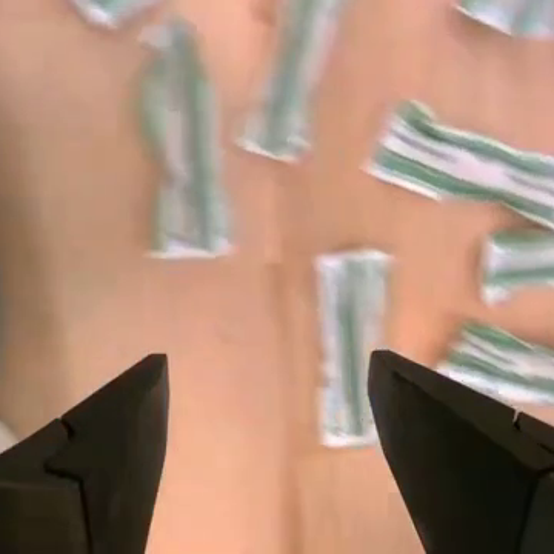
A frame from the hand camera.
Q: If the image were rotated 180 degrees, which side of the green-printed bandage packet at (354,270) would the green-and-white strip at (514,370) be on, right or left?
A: left
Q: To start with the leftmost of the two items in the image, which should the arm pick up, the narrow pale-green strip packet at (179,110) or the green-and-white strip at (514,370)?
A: the narrow pale-green strip packet
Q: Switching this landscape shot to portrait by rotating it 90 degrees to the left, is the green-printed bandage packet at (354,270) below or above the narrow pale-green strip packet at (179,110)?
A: above
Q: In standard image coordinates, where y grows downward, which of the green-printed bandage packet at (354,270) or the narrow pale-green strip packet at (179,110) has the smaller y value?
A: the narrow pale-green strip packet
